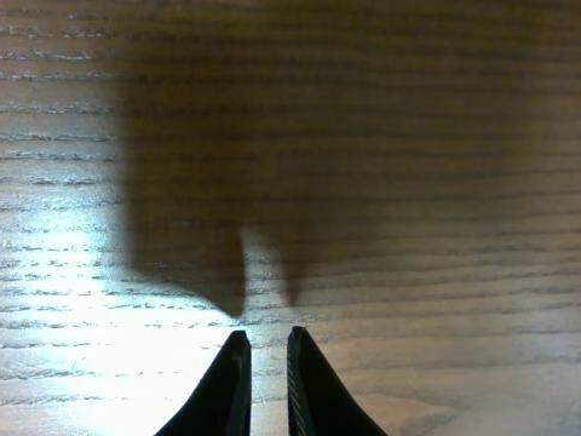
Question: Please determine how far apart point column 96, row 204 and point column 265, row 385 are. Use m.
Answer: 0.071 meters

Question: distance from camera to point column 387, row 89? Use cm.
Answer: 9.3 centimeters or so.

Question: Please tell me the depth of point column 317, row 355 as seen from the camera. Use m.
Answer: Somewhere near 0.078 meters.

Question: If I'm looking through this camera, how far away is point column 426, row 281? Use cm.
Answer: Estimated at 11.5 centimeters.

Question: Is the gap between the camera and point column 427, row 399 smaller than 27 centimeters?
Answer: yes

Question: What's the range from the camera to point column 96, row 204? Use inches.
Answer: The camera is 3.5 inches from point column 96, row 204.

